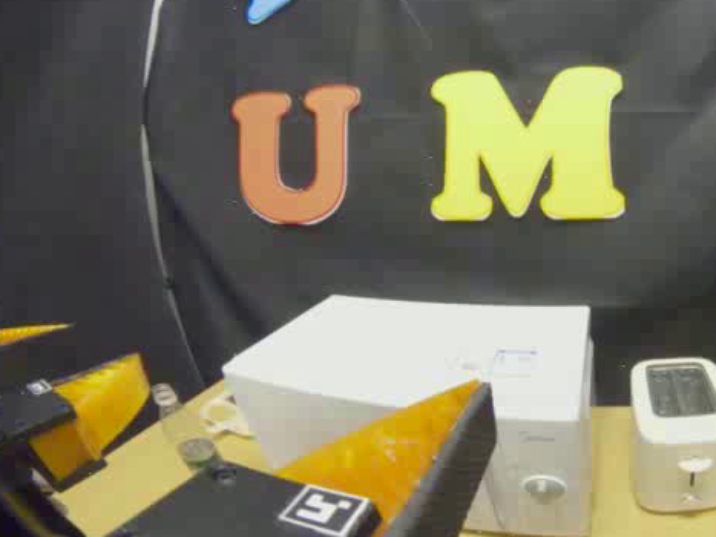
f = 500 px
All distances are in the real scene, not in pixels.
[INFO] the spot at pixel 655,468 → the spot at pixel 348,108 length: 33.2 inches
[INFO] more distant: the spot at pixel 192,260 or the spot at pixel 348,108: The spot at pixel 192,260
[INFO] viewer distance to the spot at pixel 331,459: 4.7 inches
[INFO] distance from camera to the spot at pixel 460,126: 33.8 inches
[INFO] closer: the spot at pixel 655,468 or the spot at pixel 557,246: The spot at pixel 655,468
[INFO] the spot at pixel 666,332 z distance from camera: 29.5 inches
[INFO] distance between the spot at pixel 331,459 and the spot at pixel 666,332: 33.2 inches
